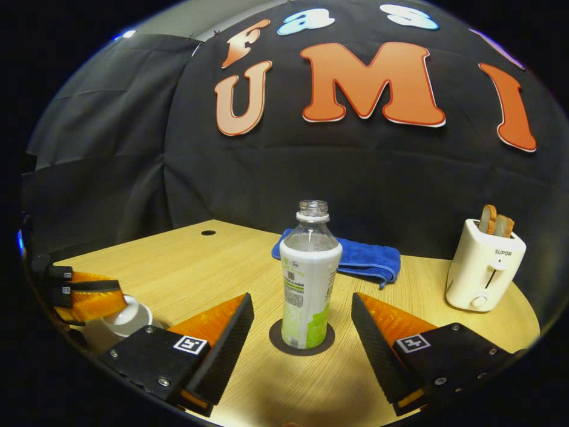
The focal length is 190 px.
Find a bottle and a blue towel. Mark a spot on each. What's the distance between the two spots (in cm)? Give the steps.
Bottle: pixel (310, 247), depth ≈ 14.6 cm
Blue towel: pixel (372, 261), depth ≈ 36.4 cm
Offset in the image plane ≈ 15.9 cm
Depth offset = 36.4 − 14.6 = 21.8 cm
Total distance = √(offset in the image plane² + depth offset²) = √(15.9² + 21.8²) = 27.0 cm
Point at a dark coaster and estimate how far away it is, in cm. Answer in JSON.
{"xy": [275, 332], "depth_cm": 21.2}
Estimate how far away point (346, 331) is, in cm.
22.0
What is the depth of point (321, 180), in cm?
46.7
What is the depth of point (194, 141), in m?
0.650
